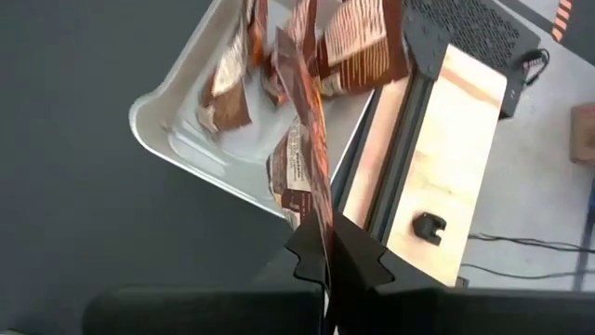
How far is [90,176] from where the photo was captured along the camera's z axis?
0.810ft

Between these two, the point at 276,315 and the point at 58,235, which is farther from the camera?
the point at 58,235

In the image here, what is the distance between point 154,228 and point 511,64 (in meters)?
0.882

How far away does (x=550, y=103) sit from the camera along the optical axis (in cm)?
153.9

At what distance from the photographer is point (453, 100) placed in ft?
1.164

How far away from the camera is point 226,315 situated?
1.40 inches

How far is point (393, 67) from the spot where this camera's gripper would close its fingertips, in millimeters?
139

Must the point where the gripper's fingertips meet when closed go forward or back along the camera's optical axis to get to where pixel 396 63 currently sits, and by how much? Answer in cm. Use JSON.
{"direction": "forward", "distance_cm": 9.2}

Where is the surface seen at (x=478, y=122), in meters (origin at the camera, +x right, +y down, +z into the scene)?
(0.218, -0.056, 0.363)

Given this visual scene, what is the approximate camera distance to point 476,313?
0.114 ft

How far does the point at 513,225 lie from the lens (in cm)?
140.7

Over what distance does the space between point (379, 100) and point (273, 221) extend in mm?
169

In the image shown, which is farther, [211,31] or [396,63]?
[211,31]

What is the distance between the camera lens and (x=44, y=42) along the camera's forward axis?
245 millimetres

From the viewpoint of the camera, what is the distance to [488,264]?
1.351 metres

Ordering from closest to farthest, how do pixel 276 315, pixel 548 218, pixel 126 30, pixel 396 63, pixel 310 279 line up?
1. pixel 276 315
2. pixel 310 279
3. pixel 396 63
4. pixel 126 30
5. pixel 548 218

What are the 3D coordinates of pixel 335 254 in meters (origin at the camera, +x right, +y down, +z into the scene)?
(0.010, 0.024, 0.083)

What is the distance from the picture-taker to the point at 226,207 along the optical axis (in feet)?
0.897

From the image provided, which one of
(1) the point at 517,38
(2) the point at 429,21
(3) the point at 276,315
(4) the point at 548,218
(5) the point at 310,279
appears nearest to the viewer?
(3) the point at 276,315

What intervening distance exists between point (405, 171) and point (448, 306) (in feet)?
0.954

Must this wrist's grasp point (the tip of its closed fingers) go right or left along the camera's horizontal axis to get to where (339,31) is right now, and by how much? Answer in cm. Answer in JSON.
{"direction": "right", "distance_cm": 2.4}

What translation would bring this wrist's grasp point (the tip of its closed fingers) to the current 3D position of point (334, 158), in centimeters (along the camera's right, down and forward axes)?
(1.7, -2.6, 12.3)

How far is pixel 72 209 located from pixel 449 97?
1.298ft

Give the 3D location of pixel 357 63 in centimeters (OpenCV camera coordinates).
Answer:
(4.6, -8.0, 23.2)

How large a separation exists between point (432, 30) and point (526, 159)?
1504 mm

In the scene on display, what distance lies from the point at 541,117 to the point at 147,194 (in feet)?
6.152
